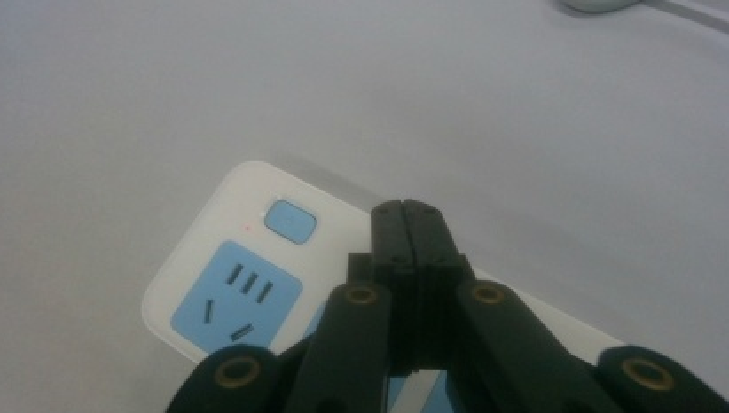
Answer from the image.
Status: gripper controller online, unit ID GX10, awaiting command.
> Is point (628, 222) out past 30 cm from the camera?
No.
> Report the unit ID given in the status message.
The unit ID is GX10.
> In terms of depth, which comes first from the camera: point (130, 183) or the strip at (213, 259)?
The strip at (213, 259).
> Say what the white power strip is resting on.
A plain, pale grey surface
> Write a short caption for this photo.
Robot gripper above a power strip
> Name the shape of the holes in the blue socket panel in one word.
Slots
